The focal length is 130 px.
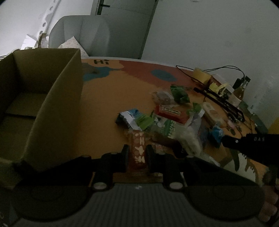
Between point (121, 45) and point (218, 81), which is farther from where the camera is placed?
point (121, 45)

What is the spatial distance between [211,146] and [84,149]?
0.233 meters

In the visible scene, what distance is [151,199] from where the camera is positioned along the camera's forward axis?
0.049 meters

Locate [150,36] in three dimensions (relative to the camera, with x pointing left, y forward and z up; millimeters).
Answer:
(-175, 1566, 1119)

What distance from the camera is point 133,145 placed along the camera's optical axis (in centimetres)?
13.5

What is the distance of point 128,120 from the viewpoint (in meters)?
0.191

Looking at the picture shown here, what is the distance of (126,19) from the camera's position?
1403mm

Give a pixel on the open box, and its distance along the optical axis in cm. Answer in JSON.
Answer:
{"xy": [40, 98], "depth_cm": 19.9}

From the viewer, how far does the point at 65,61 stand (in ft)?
0.588

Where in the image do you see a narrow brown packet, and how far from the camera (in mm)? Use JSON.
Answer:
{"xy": [138, 148], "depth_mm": 132}

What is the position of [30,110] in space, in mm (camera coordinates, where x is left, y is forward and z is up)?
(191, 171, 11)

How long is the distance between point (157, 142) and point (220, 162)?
0.140 metres

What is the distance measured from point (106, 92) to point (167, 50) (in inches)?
50.20

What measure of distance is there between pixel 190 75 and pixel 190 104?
262mm

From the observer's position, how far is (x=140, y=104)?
0.273m

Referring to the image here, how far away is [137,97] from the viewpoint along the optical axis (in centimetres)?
28.8

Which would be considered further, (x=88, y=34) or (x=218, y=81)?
(x=88, y=34)

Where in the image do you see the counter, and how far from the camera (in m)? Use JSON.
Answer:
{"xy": [104, 105], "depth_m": 0.244}

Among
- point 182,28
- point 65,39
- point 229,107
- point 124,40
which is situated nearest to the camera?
point 229,107

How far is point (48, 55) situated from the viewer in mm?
164
